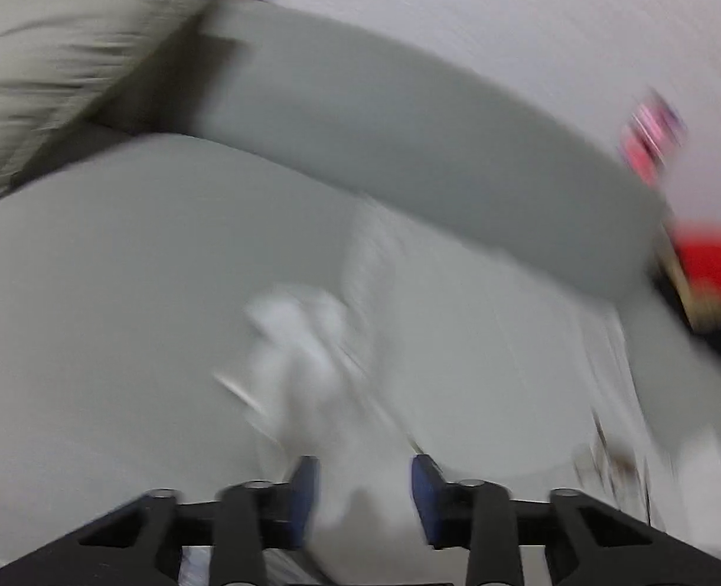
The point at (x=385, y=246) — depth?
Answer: 52.9cm.
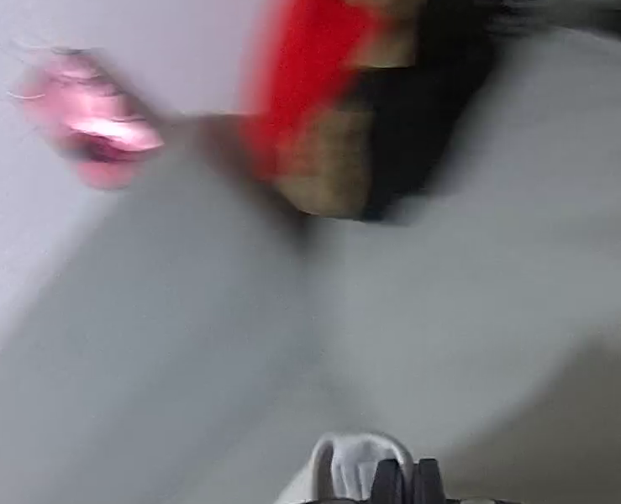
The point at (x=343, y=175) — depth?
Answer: 47.9cm.
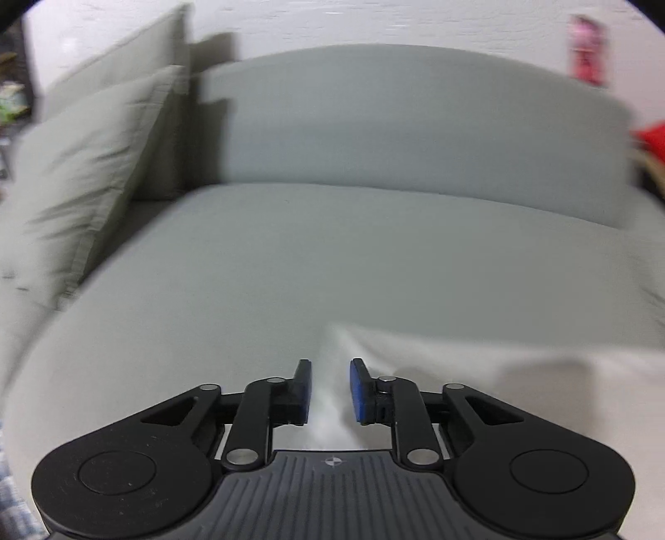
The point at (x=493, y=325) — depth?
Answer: 25.4cm.
